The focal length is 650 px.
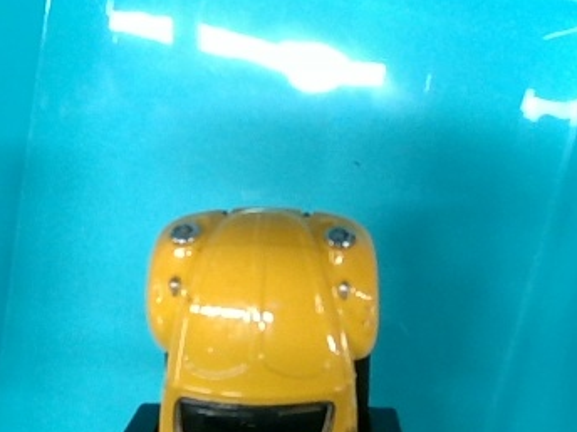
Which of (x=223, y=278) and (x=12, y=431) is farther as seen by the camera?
(x=12, y=431)

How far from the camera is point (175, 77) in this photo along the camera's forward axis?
0.893 ft

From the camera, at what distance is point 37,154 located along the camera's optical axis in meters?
0.282

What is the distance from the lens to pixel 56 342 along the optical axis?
296mm

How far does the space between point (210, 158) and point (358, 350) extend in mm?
158

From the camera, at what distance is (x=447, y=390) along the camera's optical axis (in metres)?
0.281

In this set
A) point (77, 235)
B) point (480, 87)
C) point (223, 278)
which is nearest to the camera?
point (223, 278)

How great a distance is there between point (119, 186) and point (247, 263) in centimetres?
16.5

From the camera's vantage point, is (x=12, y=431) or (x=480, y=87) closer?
(x=480, y=87)

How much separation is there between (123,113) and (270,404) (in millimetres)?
184

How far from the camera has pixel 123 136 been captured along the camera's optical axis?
0.913 feet

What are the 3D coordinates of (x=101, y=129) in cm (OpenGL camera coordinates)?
(-7.9, 3.7, -27.8)

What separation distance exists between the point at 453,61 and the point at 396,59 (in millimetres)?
23

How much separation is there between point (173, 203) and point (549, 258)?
0.523 ft

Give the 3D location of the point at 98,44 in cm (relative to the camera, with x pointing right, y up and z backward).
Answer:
(-7.9, 7.1, -27.2)

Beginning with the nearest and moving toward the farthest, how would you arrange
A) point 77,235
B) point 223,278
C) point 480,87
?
point 223,278 → point 480,87 → point 77,235

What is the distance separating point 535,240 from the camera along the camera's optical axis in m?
0.268

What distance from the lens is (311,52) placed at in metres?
0.266

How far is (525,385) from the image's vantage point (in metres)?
0.266

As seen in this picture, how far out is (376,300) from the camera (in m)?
0.138

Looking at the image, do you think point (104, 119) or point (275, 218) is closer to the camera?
point (275, 218)

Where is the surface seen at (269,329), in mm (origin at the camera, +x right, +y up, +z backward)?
(-4, -22, -127)

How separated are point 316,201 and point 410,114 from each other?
2.09 inches
